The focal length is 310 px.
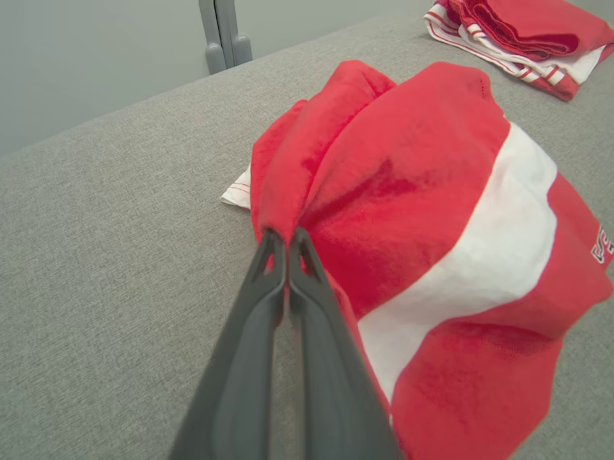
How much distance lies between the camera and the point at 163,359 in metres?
0.17

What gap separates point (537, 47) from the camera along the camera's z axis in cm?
34.0

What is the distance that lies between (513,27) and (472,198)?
33.0 cm

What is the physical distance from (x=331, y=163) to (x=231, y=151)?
0.16 metres

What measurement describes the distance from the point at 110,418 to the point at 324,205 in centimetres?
15.5

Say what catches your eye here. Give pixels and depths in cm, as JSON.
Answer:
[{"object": "garment", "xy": [442, 210], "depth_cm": 13.7}]

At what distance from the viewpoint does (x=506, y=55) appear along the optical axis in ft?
1.16

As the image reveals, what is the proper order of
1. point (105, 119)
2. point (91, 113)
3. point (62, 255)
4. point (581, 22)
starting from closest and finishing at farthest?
1. point (62, 255)
2. point (105, 119)
3. point (581, 22)
4. point (91, 113)

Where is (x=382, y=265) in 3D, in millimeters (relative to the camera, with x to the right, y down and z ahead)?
(30, 14, 128)

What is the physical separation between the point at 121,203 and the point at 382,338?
0.20 m

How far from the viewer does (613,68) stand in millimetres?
379

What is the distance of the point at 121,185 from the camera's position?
0.23 meters

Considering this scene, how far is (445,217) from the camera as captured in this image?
13.4 centimetres

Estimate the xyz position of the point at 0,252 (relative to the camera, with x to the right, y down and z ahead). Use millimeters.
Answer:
(-221, 17, 198)

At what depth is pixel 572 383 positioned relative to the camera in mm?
187

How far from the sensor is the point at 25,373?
15.7cm

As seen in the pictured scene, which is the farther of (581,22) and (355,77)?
(581,22)

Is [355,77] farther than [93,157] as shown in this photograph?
No
